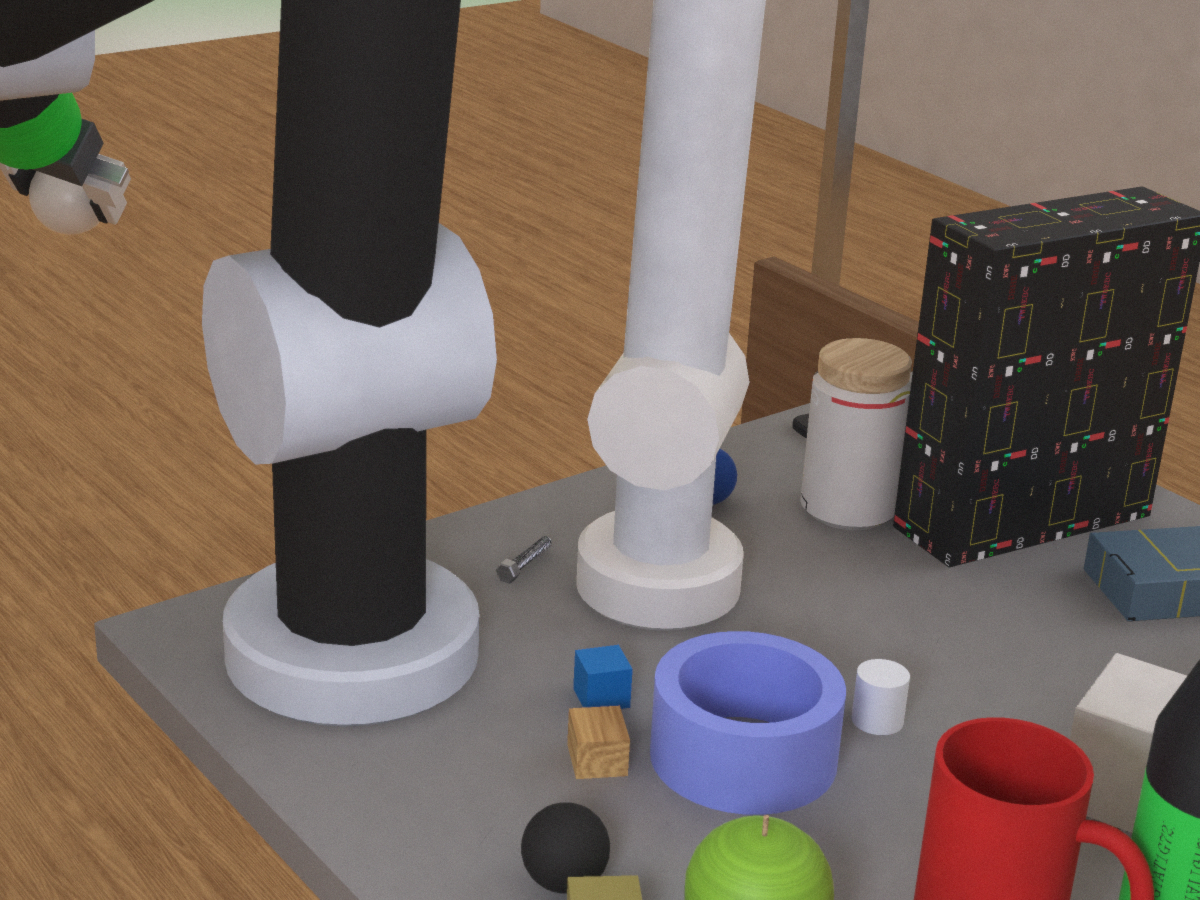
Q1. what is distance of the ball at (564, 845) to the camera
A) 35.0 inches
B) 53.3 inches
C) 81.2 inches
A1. A

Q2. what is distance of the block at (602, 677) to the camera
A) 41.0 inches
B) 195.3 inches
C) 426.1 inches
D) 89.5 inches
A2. A

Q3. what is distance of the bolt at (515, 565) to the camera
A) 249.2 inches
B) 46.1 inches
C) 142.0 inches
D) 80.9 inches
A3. B

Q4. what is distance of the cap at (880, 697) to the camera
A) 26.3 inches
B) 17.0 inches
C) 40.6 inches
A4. C

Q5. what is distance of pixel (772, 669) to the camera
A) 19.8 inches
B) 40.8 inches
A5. B

